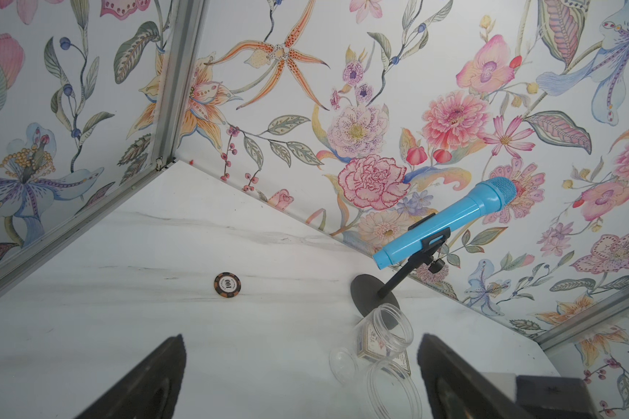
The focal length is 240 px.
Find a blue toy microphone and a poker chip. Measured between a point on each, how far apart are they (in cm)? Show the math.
Blue toy microphone: at (493, 194), depth ≈ 36.3 cm
Poker chip: at (227, 283), depth ≈ 36.8 cm
Offset in the image plane ≈ 41.7 cm
Depth offset = 36.8 − 36.3 = 0.5 cm
Straight-line distance = √(offset in the image plane² + depth offset²) = √(41.7² + 0.5²) = 41.7 cm
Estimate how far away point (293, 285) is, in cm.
43.2
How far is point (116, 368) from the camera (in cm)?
24.3
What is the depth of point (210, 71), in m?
0.478
